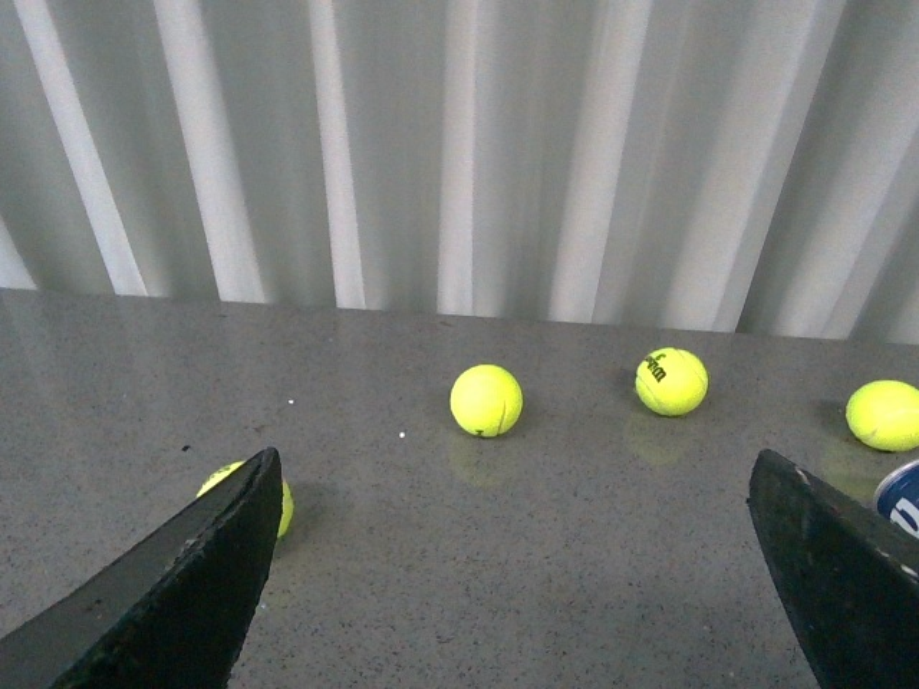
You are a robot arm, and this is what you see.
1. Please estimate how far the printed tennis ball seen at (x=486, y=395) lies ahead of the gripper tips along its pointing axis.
34.9 centimetres
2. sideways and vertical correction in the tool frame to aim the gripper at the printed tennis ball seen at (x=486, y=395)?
1.6 centimetres to the right; 22.1 centimetres down
